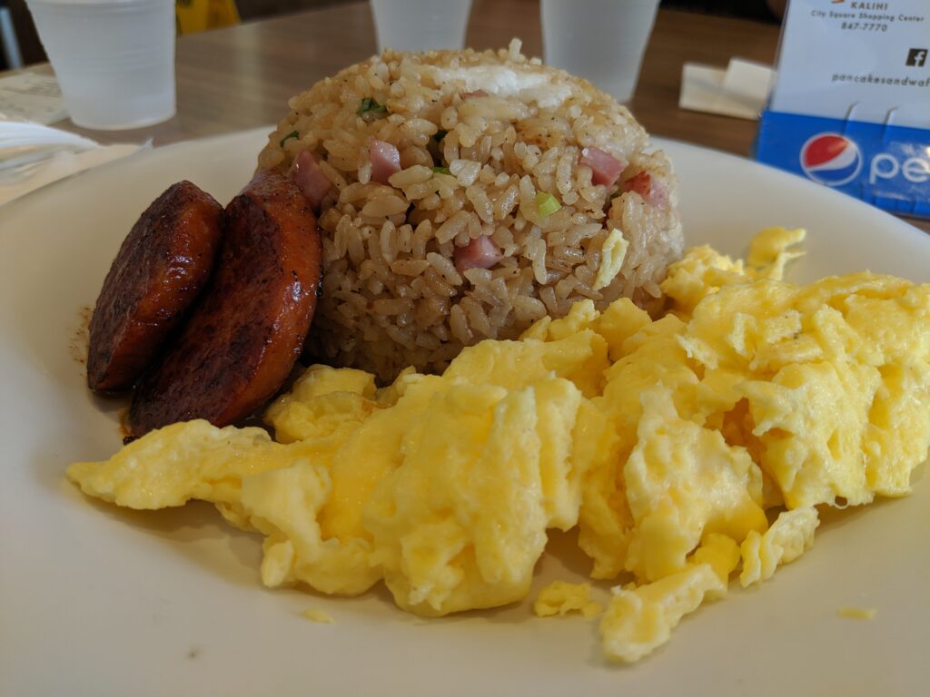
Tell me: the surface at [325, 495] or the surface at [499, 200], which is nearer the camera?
the surface at [325, 495]

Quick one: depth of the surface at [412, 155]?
319 millimeters

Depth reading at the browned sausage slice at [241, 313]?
293 millimeters

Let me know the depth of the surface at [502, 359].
292 millimeters

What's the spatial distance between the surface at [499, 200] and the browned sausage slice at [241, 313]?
78 millimeters

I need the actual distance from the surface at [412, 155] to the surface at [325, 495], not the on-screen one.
104 millimeters

